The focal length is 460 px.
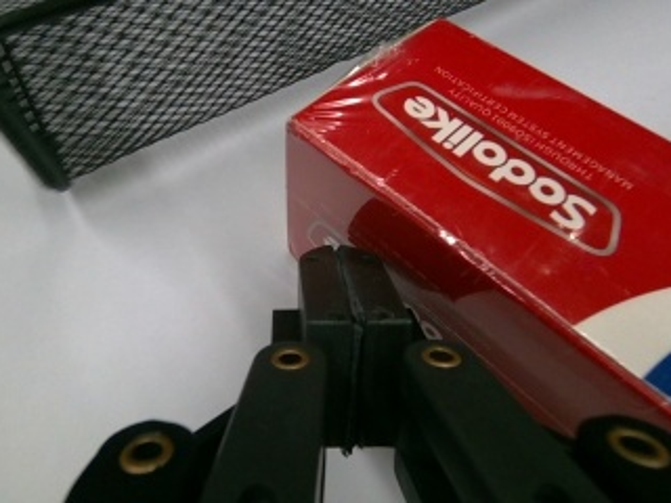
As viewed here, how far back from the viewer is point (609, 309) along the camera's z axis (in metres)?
0.086

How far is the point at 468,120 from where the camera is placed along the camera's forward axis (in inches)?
4.14

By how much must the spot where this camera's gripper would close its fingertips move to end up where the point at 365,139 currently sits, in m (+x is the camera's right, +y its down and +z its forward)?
(0.007, -0.031, -0.012)

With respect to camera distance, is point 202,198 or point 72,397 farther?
point 202,198

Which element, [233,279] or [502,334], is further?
[233,279]

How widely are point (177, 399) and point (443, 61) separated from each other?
0.105 metres

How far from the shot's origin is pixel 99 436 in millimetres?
110

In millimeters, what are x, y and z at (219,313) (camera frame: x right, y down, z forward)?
(-33, 18, 128)

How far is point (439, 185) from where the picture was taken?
96mm

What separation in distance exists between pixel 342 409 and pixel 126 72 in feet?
0.334

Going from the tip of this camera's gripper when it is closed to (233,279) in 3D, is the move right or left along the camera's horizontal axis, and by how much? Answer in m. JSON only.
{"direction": "left", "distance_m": 0.029}

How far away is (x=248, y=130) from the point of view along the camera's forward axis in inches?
6.31

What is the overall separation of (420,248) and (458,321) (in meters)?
0.016

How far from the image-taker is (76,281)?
12.9cm

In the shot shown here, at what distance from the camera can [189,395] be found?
4.60 inches

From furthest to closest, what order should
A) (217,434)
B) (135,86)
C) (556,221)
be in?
(135,86) > (556,221) > (217,434)

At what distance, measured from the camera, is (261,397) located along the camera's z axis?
0.204 feet

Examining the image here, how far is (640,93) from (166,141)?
0.178 meters

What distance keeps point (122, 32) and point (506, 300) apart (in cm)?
10.6

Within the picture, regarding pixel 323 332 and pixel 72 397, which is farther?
pixel 72 397

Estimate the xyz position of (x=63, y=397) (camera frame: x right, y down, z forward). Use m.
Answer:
(-0.071, 0.038, 0.113)

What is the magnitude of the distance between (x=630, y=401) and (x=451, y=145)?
0.058m

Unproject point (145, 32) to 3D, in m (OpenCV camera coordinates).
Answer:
(-0.048, -0.055, 0.111)

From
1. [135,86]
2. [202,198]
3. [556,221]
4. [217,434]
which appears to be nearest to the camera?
[217,434]

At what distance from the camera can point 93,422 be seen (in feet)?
0.366

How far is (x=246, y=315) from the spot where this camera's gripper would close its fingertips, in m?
0.031

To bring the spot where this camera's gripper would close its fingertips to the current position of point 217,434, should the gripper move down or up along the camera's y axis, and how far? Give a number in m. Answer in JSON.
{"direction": "down", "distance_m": 0.020}
